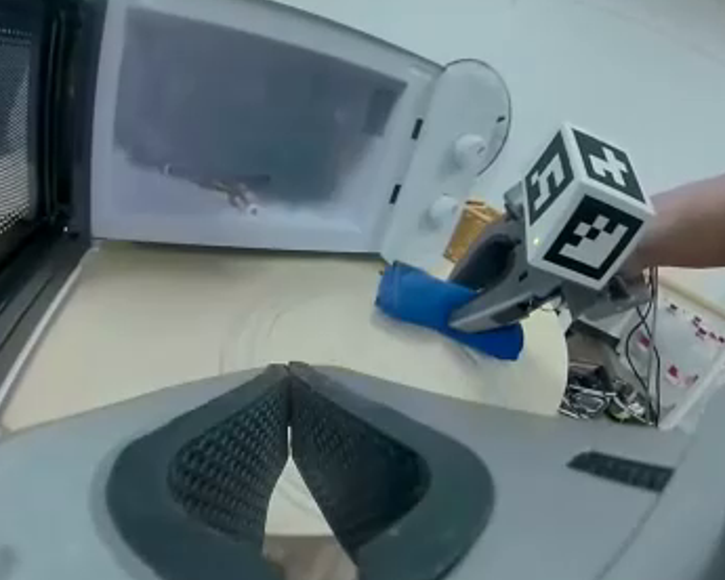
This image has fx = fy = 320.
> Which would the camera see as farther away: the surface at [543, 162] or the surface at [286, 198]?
surface at [286, 198]
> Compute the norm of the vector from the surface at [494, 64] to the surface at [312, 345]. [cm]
239.6
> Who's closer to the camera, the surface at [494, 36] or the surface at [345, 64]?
surface at [345, 64]
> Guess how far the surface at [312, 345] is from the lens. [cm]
26.2
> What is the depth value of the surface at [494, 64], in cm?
182.8
